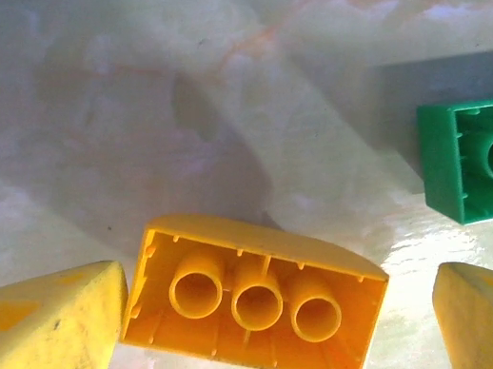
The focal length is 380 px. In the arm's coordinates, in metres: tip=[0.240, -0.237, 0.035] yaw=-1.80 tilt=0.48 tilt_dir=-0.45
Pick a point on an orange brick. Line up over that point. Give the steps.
Orange brick: pixel (256, 293)
Going straight down, the gripper lands at: (278, 254)
Gap right in the picture ≈ -0.005 m
Gap up in the picture ≈ -0.014 m
Picture right, in the arm's axes = (cos(yaw), sin(yaw)) = (cos(-1.80), sin(-1.80)) = (-0.227, -0.974)
Picture up, in the arm's axes = (-sin(yaw), cos(yaw)) = (0.974, -0.227)
Move = gap right * picture right + gap up * picture up = -0.005 * (-0.227, -0.974) + (-0.014) * (0.974, -0.227) = (-0.013, 0.008) m
New position = tip + move = (0.240, -0.237) + (-0.013, 0.008) = (0.227, -0.229) m
Distance to move = sqrt((-0.013)^2 + 0.008^2) = 0.015 m
Already lined up (within 0.02 m)? 0.015 < 0.02, so yes
